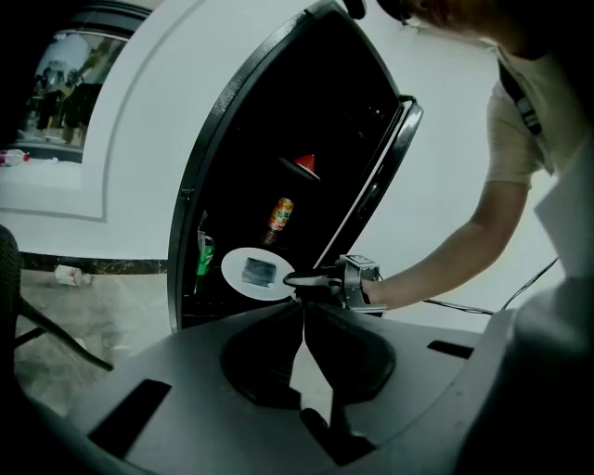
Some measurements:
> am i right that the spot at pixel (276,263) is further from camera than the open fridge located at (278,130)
no
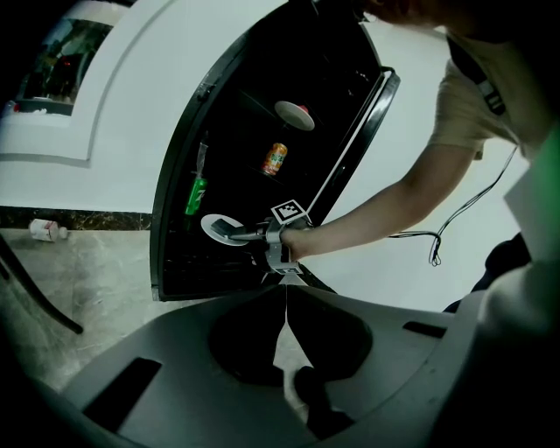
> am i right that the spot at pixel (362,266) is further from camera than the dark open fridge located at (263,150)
yes
